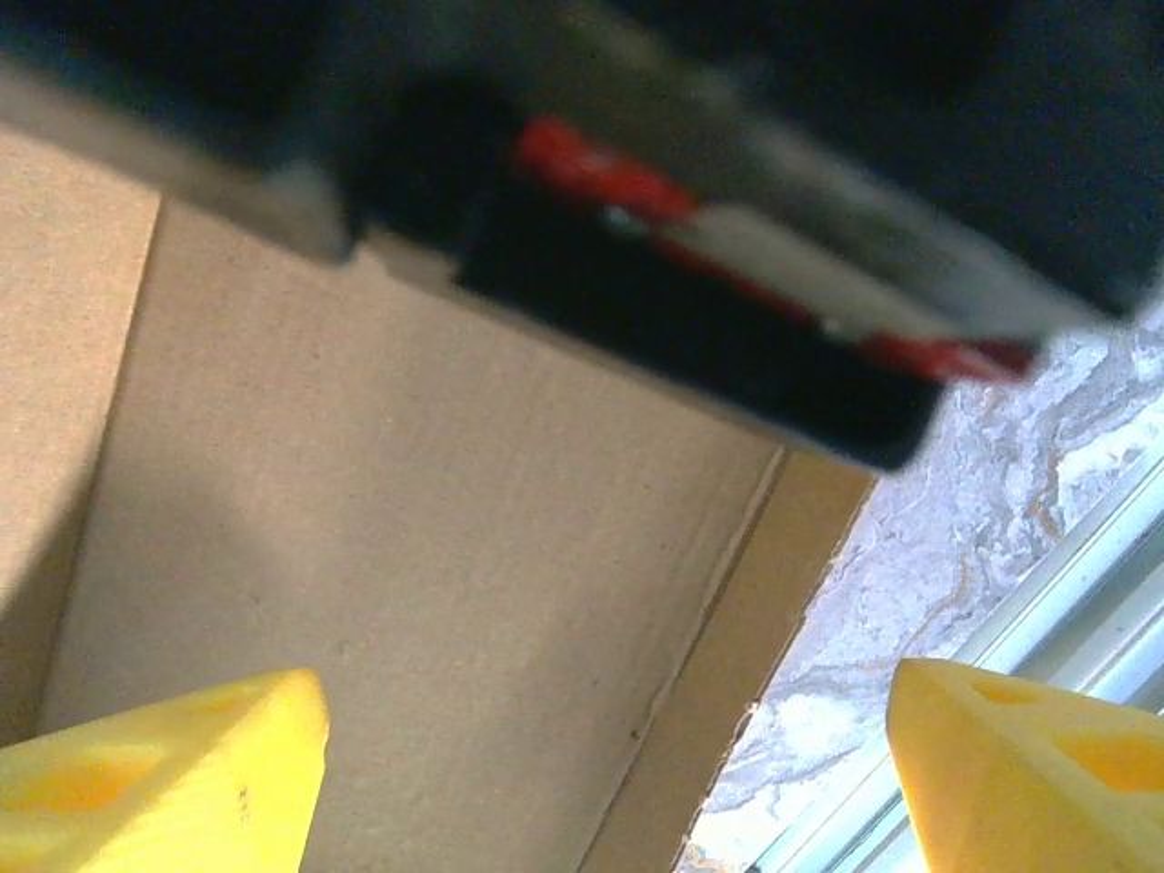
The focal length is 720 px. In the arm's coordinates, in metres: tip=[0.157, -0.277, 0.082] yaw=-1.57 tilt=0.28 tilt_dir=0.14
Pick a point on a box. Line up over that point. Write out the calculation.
Box: at (542, 571)
Going straight down, the gripper lands at: (613, 544)
Error right in the image: about -0.016 m
Error up in the image: about -0.006 m
Image right, in the arm's axes = (cos(yaw), sin(yaw)) = (cos(-1.57), sin(-1.57)) = (0.001, -1.000)
Image up, in the arm's axes = (-sin(yaw), cos(yaw)) = (1.000, 0.001)
Move = error right * image right + error up * image up = -0.016 * (0.001, -1.000) + (-0.006) * (1.000, 0.001) = (-0.006, 0.016) m
New position = tip + move = (0.157, -0.277) + (-0.006, 0.016) = (0.151, -0.261) m
Length of the move = sqrt((-0.006)^2 + 0.016^2) = 0.017 m
Lined up before the move (within 0.02 m)? 0.017 < 0.02, so yes
